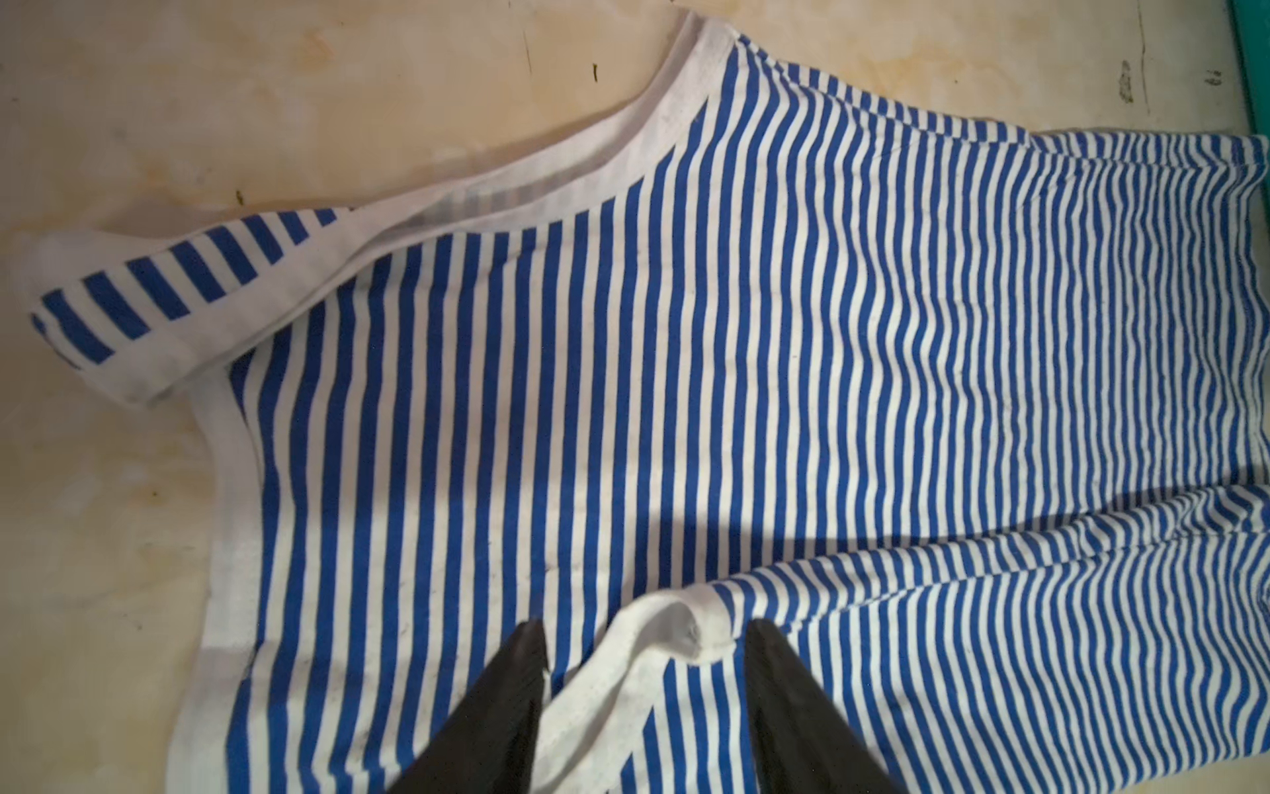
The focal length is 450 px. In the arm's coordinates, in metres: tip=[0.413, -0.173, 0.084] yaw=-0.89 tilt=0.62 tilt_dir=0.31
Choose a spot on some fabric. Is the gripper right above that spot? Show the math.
Fabric: pixel (835, 351)
Going straight down, the gripper lands at: (591, 561)
Gap right in the image: about 0.103 m
Gap up in the image: about 0.076 m
Image right, in the arm's axes = (cos(yaw), sin(yaw)) = (cos(-0.89), sin(-0.89)) = (0.629, -0.777)
Image up, in the arm's axes = (-sin(yaw), cos(yaw)) = (0.777, 0.629)
Move = gap right * image right + gap up * image up = 0.103 * (0.629, -0.777) + 0.076 * (0.777, 0.629) = (0.124, -0.032) m
New position = tip + move = (0.413, -0.173) + (0.124, -0.032) = (0.537, -0.205) m
Distance to move = sqrt(0.124^2 + (-0.032)^2) = 0.128 m
Lined up (within 0.02 m)? 0.128 >= 0.02, so no
